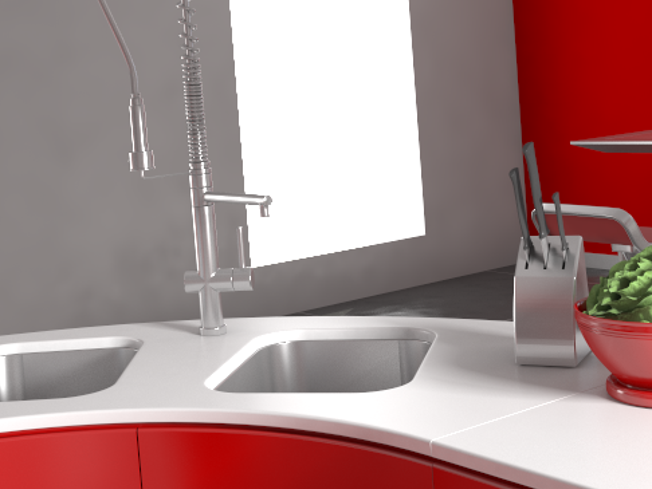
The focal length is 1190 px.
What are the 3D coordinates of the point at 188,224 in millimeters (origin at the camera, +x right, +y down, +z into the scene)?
(-728, -106, 6269)

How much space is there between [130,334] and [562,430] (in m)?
0.96

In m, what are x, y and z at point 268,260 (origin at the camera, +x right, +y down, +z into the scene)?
(-0.32, 0.09, 6.75)

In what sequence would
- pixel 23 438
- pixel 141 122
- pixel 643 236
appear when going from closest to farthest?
pixel 23 438 → pixel 141 122 → pixel 643 236

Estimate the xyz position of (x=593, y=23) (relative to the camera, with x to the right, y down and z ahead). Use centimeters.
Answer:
(161, -134, 723)

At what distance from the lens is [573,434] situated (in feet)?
4.80

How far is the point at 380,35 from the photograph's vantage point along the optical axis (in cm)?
737

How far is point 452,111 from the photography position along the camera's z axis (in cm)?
742

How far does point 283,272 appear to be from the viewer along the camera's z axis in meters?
6.68

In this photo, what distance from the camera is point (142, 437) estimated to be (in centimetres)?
169

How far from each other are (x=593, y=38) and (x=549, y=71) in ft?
1.32

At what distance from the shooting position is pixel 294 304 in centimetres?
675

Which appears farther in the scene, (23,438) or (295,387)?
(295,387)

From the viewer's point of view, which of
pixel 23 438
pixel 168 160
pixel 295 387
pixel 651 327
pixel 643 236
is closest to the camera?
pixel 651 327

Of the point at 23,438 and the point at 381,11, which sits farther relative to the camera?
the point at 381,11

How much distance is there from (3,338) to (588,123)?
568 centimetres

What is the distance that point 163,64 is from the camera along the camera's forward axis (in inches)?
240

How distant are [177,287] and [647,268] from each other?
482cm

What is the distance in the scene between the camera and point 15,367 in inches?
86.2

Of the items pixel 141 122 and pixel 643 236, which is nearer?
pixel 141 122

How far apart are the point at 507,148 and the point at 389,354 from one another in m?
5.78

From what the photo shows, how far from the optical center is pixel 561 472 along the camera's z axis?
1.34 m

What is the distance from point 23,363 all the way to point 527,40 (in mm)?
5956
